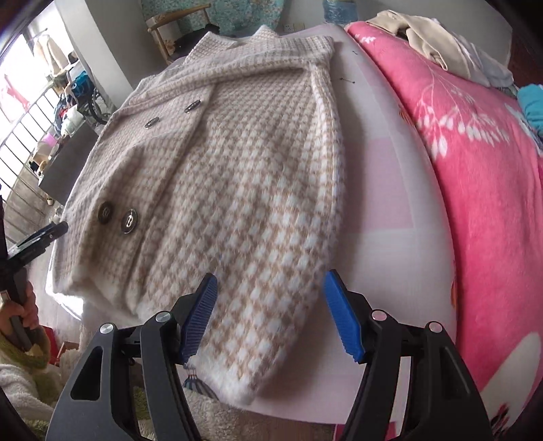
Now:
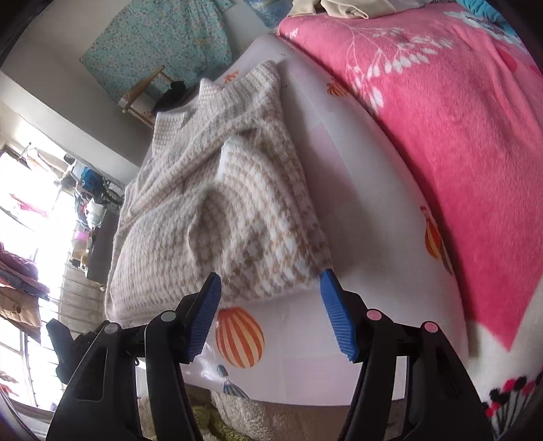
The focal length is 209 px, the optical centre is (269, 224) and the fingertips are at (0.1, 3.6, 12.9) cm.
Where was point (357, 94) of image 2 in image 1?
[421, 130]
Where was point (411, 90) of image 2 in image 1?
[476, 160]
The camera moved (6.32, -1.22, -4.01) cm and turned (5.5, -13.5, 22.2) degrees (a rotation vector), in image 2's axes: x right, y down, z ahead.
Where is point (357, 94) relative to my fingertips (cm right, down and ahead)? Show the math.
Same point in image 1: (421, 130)
Lens distortion: too large to triangulate
Estimated depth ~ 19.5 cm
Right of the camera ~ 10.4 cm
Down from the camera ~ -15.4 cm
From the fingertips = (right, down, depth) - fingertips = (10.4, -15.4, 19.5) - (0.1, 3.6, 12.9) = (10.3, -19.0, 6.6) cm
Would closing now pinch that exact spot? no
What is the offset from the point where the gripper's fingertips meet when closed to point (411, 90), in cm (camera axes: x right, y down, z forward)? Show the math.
Same point in image 1: (476, 160)
Lens distortion: too large to triangulate
Estimated depth ~ 12.1 cm
Right of the camera ~ 12.3 cm
Down from the camera ~ -11.7 cm
From the fingertips = (right, down, depth) - fingertips = (12.3, -11.7, 12.1) - (0.1, 3.6, 12.9) = (12.2, -15.3, -0.8) cm
Would closing now pinch that exact spot? no
